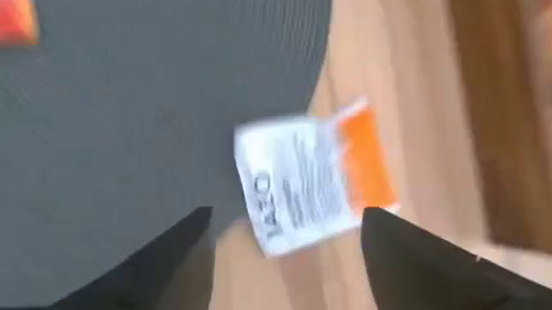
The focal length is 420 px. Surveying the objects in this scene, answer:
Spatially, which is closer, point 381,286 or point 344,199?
point 381,286

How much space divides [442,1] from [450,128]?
0.074 meters

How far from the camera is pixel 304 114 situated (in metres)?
0.213

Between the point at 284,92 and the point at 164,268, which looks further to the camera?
the point at 284,92

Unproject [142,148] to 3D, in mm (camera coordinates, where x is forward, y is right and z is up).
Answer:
(188, -62, 3)

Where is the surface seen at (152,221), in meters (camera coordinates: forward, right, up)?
(0.188, -0.057, -0.031)

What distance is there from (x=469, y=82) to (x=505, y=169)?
5.2cm

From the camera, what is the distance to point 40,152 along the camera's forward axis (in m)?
0.175

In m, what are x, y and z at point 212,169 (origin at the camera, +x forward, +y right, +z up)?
(0.198, -0.031, -0.007)

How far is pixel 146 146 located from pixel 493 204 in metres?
0.190

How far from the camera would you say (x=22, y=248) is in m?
0.171

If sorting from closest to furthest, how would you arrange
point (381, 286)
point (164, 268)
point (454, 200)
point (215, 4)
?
point (164, 268) → point (381, 286) → point (215, 4) → point (454, 200)

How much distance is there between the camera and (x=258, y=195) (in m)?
0.202

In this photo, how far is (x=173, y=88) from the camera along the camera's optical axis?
0.194 meters

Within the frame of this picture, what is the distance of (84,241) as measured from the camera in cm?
17.8

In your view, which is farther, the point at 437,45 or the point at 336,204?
the point at 437,45

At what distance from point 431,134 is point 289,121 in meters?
0.086

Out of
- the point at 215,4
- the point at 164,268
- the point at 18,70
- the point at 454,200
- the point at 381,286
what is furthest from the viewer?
the point at 454,200

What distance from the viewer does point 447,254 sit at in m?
0.079

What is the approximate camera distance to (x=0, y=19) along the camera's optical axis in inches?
6.78

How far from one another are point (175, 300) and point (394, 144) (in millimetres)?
184

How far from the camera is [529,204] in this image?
21.6 cm

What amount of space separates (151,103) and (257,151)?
55 mm
